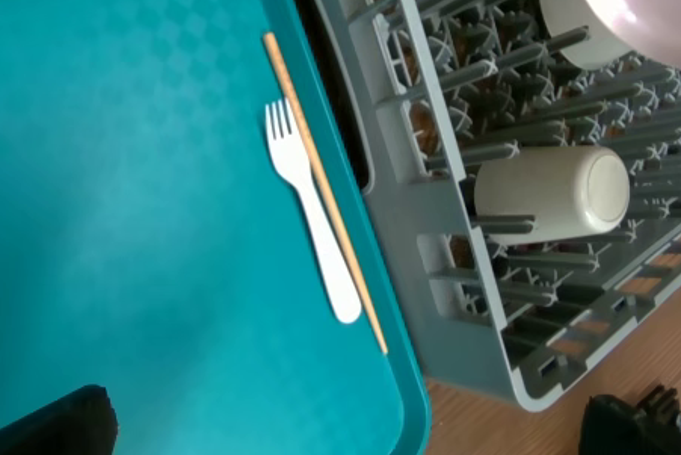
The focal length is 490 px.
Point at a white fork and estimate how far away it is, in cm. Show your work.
Location: (289, 153)
Endpoints: (271, 105), (349, 322)
Apparent span = sqrt((349 - 271)^2 + (322 - 105)^2) = 231 px
True span: about 15.8 cm
Distance from the camera = focal length * true span / apparent span = 490 * 15.8 / 231 = 33.5 cm
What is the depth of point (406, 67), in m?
0.29
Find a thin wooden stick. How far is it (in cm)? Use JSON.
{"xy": [268, 38], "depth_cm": 31.5}
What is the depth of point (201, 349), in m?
0.30
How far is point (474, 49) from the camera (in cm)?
38.7
